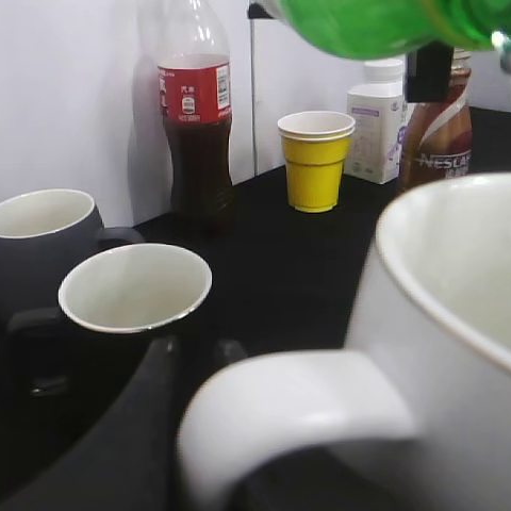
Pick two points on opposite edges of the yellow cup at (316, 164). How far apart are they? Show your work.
Actual size ≈ 10.4 cm
Edge pixels: (316, 111), (316, 212)
Size in pixels = 212 - 111 = 101 px
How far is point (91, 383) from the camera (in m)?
0.259
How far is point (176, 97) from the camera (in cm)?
43.2
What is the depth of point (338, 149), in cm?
48.2
